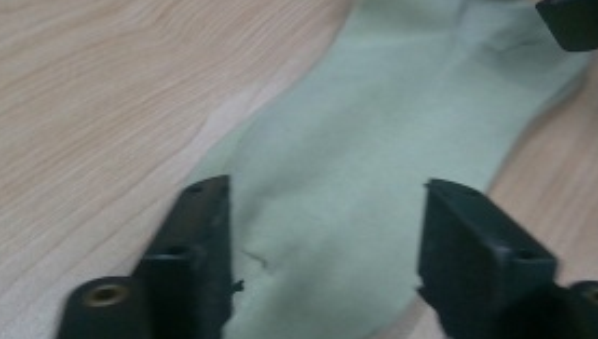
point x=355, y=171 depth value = 14.8 cm
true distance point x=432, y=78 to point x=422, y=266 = 9.8 cm
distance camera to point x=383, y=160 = 15.4 cm
